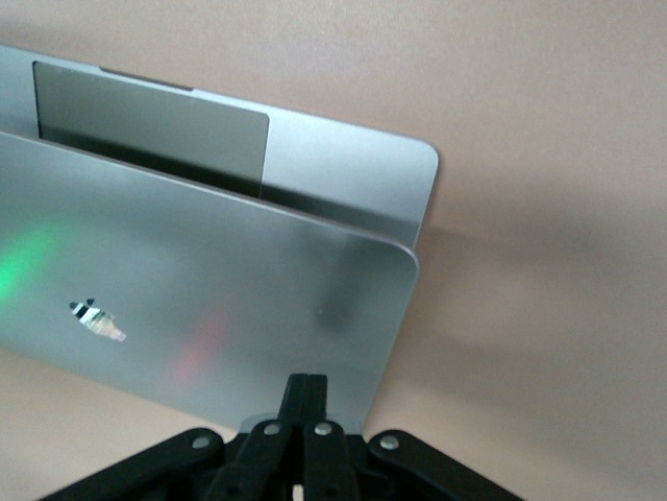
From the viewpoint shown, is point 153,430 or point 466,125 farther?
point 153,430

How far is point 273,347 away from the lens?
0.196 m

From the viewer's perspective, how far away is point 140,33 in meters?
0.204

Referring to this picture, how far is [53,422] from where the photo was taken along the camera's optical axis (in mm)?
327

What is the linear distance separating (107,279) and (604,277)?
24.3 centimetres

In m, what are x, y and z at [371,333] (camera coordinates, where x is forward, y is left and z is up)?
(0.180, -0.016, -0.036)

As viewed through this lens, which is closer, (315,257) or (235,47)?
(315,257)

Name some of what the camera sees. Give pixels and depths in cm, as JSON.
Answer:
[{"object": "lid", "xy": [210, 293], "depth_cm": 18.6}]

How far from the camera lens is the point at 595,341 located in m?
0.209

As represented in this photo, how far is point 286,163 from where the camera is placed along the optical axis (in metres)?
0.203

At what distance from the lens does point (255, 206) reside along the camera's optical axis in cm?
16.2

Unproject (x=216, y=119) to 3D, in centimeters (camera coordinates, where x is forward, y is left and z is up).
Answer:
(20.4, 6.1, 6.7)

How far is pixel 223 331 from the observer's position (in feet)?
0.646

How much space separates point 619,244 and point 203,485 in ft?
0.660

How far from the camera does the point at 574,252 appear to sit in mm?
196

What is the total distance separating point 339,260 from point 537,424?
0.166 meters

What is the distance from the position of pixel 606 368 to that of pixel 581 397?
0.071 feet

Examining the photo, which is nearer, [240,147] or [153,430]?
[240,147]
